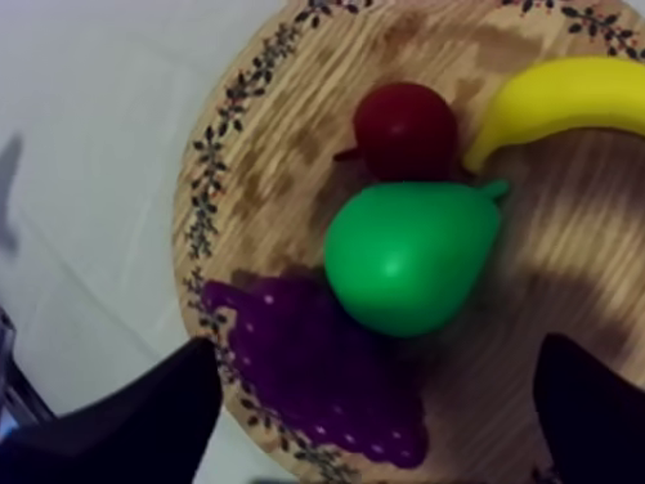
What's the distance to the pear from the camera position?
20.0 cm.
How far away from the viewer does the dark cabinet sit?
Not found.
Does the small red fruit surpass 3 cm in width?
Yes.
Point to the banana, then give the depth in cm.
<632, 110>, 19.8 cm
